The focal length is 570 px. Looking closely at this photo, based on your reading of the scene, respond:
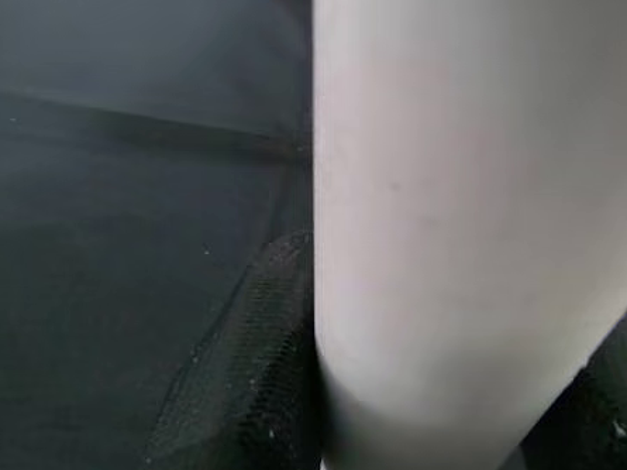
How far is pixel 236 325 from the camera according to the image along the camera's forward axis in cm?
6.7

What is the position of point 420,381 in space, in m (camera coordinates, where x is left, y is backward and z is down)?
(-0.012, -0.062, 0.016)

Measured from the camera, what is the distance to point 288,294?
0.071 meters

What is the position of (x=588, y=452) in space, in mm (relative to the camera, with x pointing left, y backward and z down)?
(-30, -63, 24)

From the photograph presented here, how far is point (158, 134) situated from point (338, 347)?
250 millimetres

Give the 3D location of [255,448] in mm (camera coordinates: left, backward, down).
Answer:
(6, -60, 21)

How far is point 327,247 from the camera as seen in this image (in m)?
0.060

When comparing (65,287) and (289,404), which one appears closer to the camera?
(289,404)

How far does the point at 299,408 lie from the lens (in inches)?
2.60

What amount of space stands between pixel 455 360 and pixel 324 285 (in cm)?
1.6

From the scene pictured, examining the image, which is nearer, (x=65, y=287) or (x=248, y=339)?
(x=248, y=339)

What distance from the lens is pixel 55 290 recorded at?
22.8cm

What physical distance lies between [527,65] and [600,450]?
42 millimetres

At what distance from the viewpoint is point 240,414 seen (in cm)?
6.2

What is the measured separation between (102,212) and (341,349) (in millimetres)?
213

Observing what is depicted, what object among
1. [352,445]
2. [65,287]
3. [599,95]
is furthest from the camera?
[65,287]

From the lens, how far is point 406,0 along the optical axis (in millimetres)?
52

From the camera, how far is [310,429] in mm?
70

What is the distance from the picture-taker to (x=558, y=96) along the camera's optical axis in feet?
0.165

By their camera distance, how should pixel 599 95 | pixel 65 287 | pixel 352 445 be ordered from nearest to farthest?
pixel 599 95 → pixel 352 445 → pixel 65 287

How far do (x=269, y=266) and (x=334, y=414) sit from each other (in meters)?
0.020

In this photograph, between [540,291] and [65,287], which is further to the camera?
[65,287]
